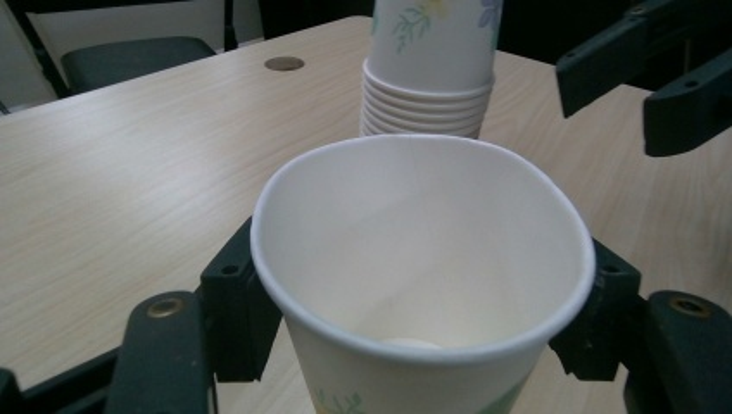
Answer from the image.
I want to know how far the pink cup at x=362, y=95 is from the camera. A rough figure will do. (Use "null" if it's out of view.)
null
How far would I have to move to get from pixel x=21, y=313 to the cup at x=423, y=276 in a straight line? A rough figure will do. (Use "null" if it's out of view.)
Around 22 cm.
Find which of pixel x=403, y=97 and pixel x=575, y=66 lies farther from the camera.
The farther one is pixel x=403, y=97.
